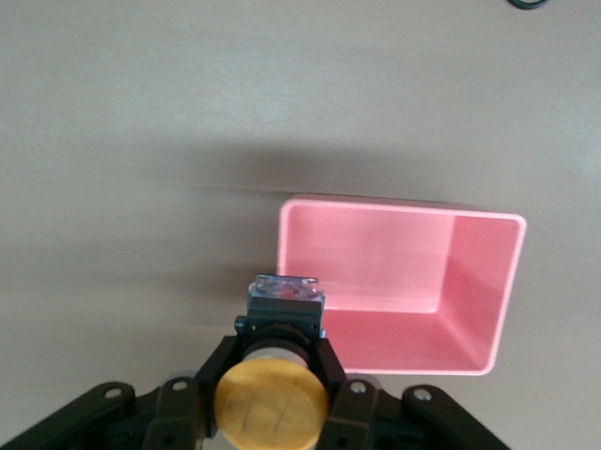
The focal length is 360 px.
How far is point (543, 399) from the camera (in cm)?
33.7
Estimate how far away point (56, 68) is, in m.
0.240
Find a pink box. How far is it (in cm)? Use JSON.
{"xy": [414, 274], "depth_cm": 29.4}
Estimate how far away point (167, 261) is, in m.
0.277
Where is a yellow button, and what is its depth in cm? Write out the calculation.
Location: (269, 405)
Edges: (214, 404), (327, 404)
Span in pixels = 327 - 214 = 113 px
Actual span ~ 3.8 cm
Distance = focal length * actual span / span in pixels = 360 * 3.8 / 113 = 12.1 cm
